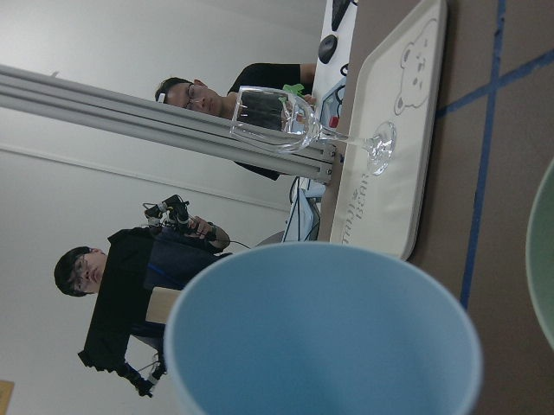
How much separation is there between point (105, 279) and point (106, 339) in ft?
0.58

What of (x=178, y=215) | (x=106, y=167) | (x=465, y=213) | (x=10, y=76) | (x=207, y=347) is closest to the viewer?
(x=207, y=347)

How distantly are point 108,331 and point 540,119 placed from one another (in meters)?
1.21

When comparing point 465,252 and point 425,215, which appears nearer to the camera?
point 465,252

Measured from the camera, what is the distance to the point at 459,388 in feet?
0.43

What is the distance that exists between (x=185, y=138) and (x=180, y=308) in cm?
54.9

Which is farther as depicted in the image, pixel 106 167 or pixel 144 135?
pixel 106 167

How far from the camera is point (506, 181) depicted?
30.5 cm

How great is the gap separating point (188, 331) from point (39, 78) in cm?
63.9

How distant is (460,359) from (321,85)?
130.2 centimetres

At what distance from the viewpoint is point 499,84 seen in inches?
13.15

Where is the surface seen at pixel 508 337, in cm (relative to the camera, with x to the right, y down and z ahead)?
(15.7, 8.7, 27.3)

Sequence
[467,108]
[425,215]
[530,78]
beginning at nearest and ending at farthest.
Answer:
1. [530,78]
2. [467,108]
3. [425,215]

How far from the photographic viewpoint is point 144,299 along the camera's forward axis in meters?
1.22

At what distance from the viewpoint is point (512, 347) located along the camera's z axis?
10.55 inches

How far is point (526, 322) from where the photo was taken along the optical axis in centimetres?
26.2

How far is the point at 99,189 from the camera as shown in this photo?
242.1 cm

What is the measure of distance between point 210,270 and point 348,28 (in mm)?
1154

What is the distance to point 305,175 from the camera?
0.70 metres

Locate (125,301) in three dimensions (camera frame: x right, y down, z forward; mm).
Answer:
(-454, 273, 1200)

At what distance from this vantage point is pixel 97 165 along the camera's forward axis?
2.43 m

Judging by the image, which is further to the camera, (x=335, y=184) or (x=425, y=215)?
(x=335, y=184)

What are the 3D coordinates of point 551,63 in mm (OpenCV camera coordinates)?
(195, -104, 284)
